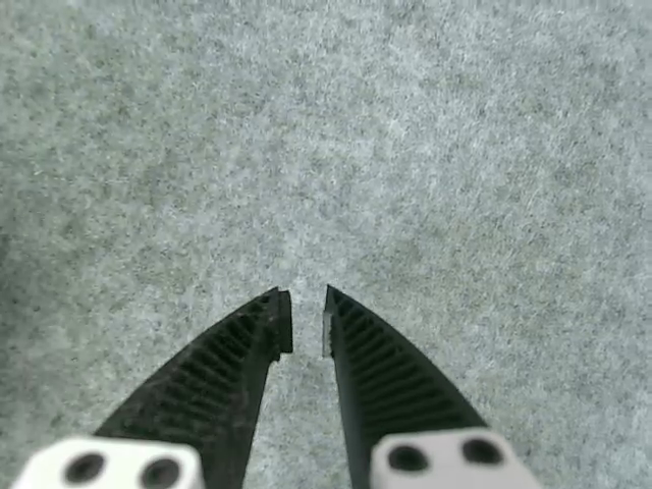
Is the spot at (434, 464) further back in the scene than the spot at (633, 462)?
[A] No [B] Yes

[A]

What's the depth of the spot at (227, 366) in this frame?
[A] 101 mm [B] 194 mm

[A]

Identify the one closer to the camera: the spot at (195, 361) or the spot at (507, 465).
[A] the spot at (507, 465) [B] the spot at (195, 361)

[A]

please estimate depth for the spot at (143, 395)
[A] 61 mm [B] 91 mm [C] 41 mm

[B]

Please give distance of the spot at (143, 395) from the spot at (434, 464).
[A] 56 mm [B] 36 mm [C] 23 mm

[A]

